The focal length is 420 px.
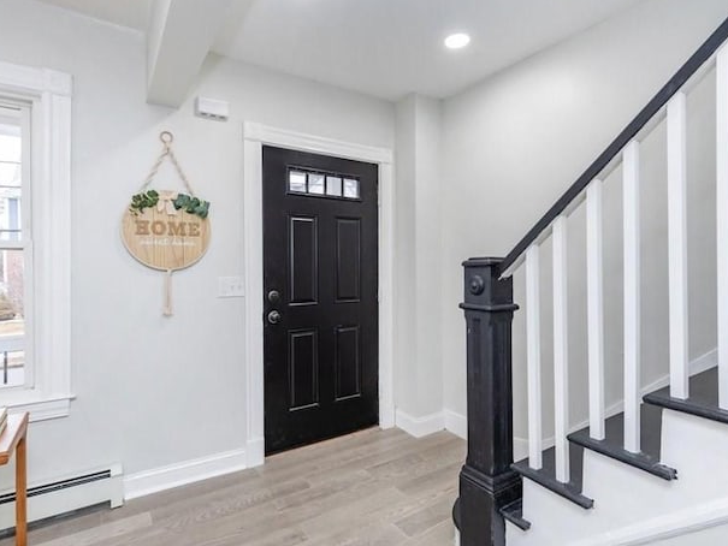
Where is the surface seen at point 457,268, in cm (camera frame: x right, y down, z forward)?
(69, -3, 309)

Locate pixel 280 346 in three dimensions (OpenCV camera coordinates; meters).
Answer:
(-0.55, 0.49, 2.77)

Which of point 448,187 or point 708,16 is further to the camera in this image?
point 448,187

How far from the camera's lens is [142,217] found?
90.0 inches

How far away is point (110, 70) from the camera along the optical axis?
2217 millimetres

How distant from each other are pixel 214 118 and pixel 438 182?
1.63 metres

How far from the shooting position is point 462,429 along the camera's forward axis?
3058mm

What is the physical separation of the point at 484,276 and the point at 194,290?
5.62ft

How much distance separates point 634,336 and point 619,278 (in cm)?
118

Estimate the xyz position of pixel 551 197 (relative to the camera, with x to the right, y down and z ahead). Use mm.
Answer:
(1117, -447, 2521)

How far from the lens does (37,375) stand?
210cm

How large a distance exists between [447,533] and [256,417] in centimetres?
130

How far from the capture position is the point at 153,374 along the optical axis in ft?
7.64

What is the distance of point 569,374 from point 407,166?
178cm

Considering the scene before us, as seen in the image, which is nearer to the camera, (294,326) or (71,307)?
(71,307)

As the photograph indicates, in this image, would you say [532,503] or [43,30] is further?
[43,30]

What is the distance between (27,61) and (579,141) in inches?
113

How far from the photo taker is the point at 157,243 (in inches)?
91.5

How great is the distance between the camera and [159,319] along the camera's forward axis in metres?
2.35

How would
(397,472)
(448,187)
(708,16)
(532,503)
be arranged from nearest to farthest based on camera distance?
(532,503), (708,16), (397,472), (448,187)

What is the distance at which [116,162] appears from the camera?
7.33ft

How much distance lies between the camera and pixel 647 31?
6.93 feet

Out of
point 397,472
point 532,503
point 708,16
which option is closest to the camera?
point 532,503
